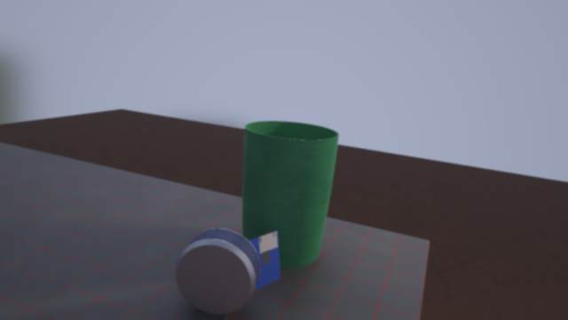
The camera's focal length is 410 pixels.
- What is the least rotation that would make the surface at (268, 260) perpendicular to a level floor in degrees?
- 12°
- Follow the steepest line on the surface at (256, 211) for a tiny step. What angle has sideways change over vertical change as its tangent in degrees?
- 3°
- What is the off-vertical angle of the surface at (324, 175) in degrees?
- 2°
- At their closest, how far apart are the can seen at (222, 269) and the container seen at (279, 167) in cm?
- 8 centimetres
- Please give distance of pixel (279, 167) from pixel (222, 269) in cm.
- 14 centimetres
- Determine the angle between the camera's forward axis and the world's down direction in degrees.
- 75°
